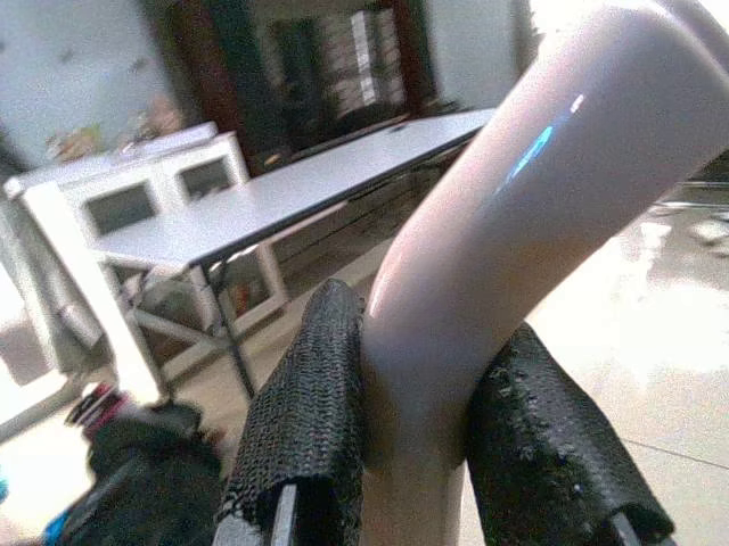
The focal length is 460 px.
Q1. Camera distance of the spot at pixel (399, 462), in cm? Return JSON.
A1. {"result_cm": 7.6}

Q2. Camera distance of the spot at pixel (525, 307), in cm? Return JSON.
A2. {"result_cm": 6.6}

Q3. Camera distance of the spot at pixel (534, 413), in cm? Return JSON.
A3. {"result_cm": 5.9}

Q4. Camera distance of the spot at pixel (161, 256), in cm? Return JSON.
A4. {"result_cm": 93.2}

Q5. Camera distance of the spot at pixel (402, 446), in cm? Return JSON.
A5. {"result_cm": 7.4}

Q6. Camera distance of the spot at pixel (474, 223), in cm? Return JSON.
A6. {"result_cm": 6.2}

